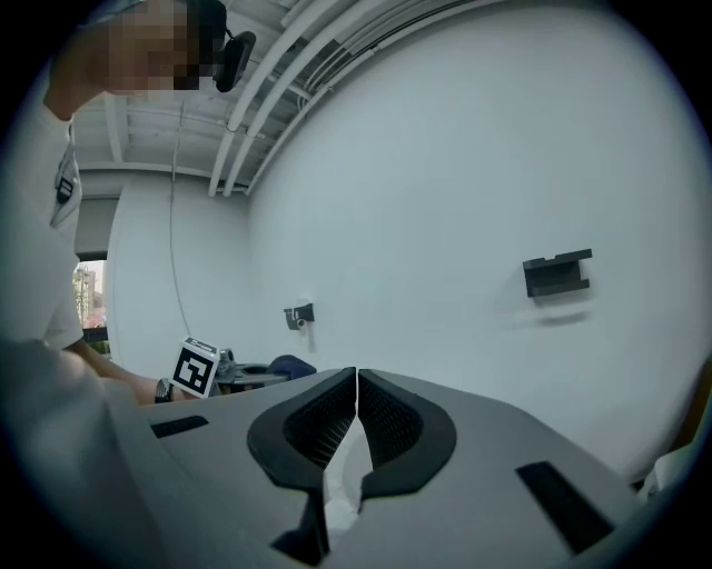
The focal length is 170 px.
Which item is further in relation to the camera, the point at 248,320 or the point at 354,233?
the point at 248,320

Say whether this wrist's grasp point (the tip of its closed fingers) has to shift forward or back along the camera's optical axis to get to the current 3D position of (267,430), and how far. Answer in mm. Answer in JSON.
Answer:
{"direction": "back", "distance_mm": 63}

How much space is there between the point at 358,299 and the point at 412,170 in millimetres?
562

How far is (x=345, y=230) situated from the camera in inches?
29.82

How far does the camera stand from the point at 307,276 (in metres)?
0.965

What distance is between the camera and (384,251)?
633 millimetres

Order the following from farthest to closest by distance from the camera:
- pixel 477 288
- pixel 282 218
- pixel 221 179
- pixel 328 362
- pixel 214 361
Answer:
pixel 221 179 → pixel 282 218 → pixel 328 362 → pixel 477 288 → pixel 214 361

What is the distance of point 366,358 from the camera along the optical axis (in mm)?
708

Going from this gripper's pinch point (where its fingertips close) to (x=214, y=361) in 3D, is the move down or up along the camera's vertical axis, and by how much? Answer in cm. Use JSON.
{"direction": "down", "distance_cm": 5.1}

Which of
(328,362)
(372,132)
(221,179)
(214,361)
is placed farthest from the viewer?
(221,179)

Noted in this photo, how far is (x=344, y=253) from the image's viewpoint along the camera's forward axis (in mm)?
767

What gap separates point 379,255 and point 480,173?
44.9 cm

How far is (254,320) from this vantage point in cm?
160.9

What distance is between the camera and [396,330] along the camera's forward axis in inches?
24.12

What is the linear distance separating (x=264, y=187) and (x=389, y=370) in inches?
76.24

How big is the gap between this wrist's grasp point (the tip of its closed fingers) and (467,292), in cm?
48.3

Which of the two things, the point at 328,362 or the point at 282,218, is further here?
the point at 282,218

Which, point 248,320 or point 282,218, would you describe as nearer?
point 282,218

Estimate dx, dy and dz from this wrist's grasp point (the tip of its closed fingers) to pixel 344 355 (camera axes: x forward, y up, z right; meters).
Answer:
(0.692, -0.292, -0.066)

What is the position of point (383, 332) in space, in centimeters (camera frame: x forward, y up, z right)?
(65.2, -18.7, 9.7)

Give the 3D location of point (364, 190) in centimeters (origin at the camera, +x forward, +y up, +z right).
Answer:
(67.8, 42.1, 2.3)

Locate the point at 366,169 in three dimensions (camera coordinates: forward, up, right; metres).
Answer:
(0.666, 0.527, 0.034)

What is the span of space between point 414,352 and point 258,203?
6.394 ft

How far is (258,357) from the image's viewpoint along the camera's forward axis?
60.85 inches

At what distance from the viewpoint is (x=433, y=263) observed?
51.9 centimetres

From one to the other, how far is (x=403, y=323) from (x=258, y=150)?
7.620 feet

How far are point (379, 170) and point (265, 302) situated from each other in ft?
4.572
